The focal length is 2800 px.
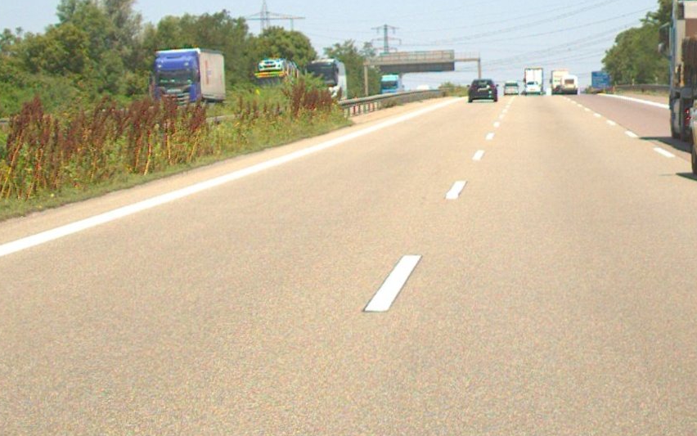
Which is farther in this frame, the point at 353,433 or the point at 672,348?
the point at 672,348

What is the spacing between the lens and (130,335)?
16751 millimetres

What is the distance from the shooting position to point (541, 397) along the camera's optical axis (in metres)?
13.2

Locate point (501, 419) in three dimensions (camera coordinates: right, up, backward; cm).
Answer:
(67, -88, -1236)

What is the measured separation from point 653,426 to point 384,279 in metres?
8.67

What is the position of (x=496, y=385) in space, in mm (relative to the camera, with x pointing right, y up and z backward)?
(724, -815, -13722)

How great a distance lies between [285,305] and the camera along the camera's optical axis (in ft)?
61.6

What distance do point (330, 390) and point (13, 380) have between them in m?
1.71

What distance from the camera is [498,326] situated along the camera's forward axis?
16926 millimetres

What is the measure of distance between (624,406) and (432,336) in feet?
12.3

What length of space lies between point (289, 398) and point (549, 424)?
59.1 inches

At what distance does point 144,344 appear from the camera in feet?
52.6

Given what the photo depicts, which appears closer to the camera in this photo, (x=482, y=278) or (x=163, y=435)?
(x=163, y=435)

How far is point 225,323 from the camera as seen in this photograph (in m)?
17.4

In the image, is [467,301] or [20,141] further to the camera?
[20,141]

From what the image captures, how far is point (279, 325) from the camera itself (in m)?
17.3

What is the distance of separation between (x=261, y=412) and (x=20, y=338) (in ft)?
14.1

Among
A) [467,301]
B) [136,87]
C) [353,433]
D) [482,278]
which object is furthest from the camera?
[136,87]

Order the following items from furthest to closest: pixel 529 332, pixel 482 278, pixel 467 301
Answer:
pixel 482 278 → pixel 467 301 → pixel 529 332

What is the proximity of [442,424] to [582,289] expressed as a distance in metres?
7.37

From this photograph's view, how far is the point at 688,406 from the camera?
12.7m

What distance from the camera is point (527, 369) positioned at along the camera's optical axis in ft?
47.5

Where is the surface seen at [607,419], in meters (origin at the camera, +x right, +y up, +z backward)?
(1.13, -0.87, -12.25)
